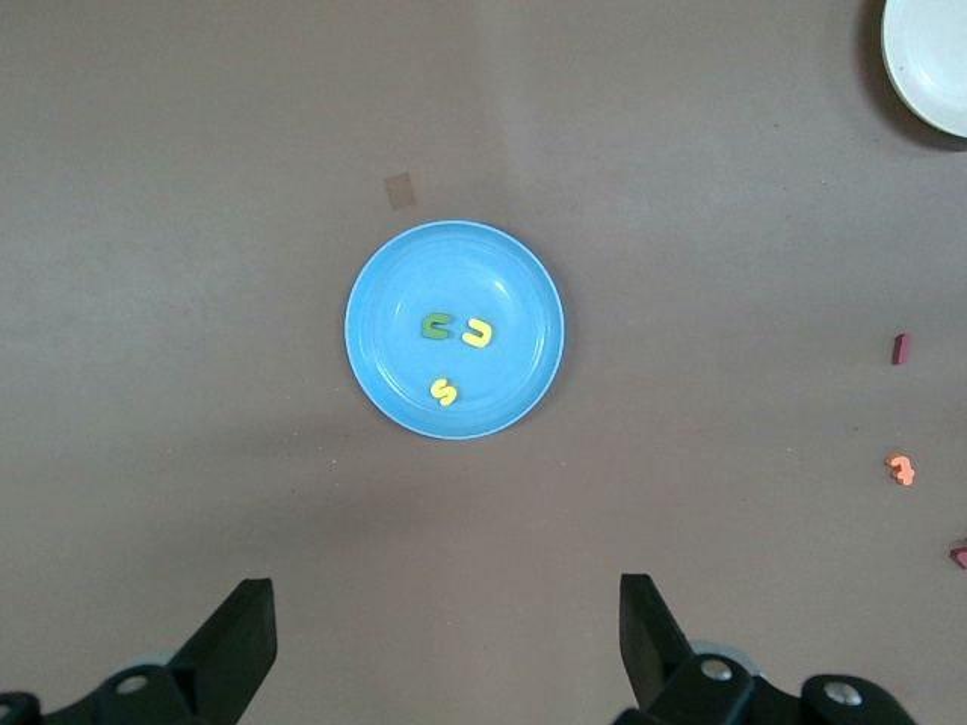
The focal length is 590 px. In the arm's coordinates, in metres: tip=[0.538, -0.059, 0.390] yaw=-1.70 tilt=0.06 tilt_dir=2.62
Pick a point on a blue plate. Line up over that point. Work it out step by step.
Blue plate: at (381, 287)
Spot straight below the gripper: (486, 376)
Gap right in the image ≈ -0.096 m
Gap up in the image ≈ 0.084 m
Image right, in the arm's axes = (cos(yaw), sin(yaw)) = (cos(-1.70), sin(-1.70)) = (-0.129, -0.992)
Image up, in the arm's axes = (-sin(yaw), cos(yaw)) = (0.992, -0.129)
Move = gap right × image right + gap up × image up = -0.096 × (-0.129, -0.992) + 0.084 × (0.992, -0.129) = (0.096, 0.084) m
Target = tip + move = (0.538, -0.059) + (0.096, 0.084) = (0.634, 0.025) m
Length of the move = √(0.096² + 0.084²) = 0.128 m
Lined up already (within 0.02 m)? 0.128 ≥ 0.02, so no
